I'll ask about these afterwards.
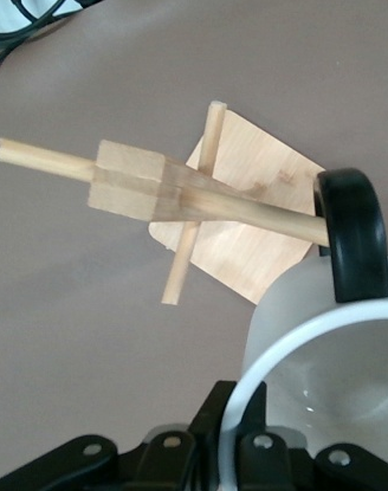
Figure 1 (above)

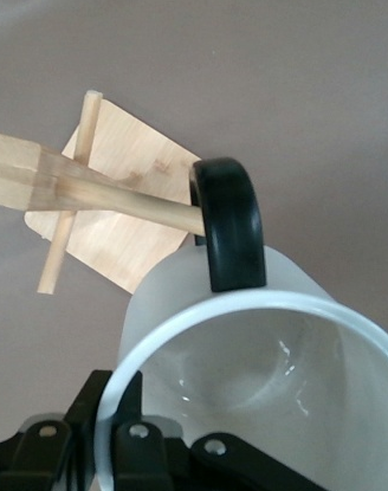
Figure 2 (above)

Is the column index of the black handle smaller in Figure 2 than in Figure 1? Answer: yes
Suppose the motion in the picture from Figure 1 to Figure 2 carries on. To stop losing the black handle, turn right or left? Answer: left
